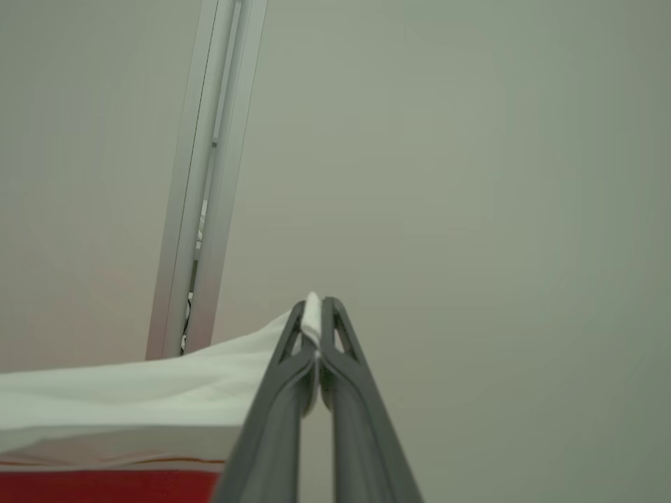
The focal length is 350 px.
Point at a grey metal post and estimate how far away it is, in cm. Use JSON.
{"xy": [198, 175], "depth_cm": 40.2}
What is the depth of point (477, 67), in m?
0.375
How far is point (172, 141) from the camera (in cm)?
40.1
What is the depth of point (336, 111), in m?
0.376
